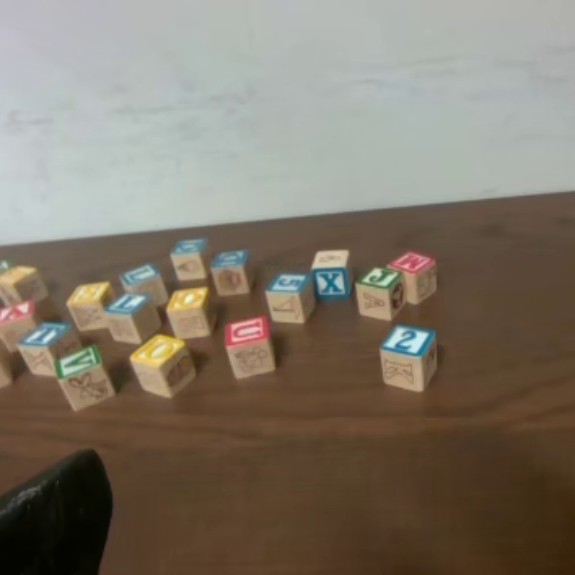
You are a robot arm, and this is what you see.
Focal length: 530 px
Prompt: What is the separation between the fingertips and the yellow block at pixel <162, 347>? Answer in millimeters. No need to be exact.
Response: 315 millimetres

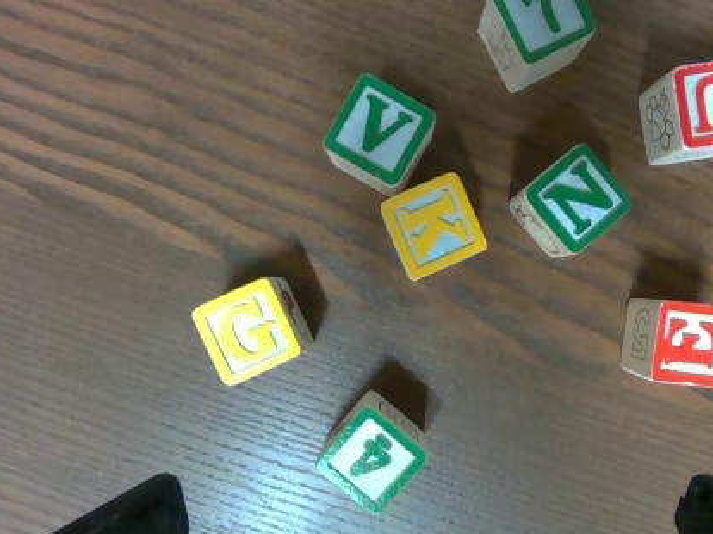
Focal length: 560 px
Prompt: What is the separation between the fingertips and the yellow block at pixel <429, 216>? Answer in millimeters. No need to be exact.
Response: 123 millimetres

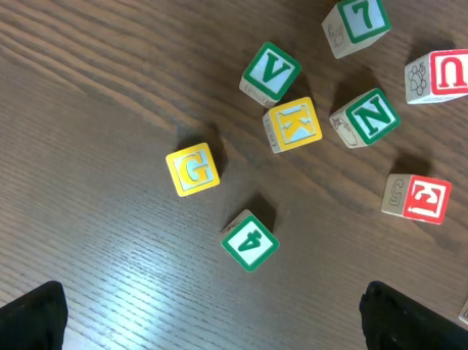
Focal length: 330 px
Prompt: What is the separation between the fingertips and the yellow cube at pixel <191, 164>? Answer in millimeters. No need to be exact.
Response: 139 millimetres

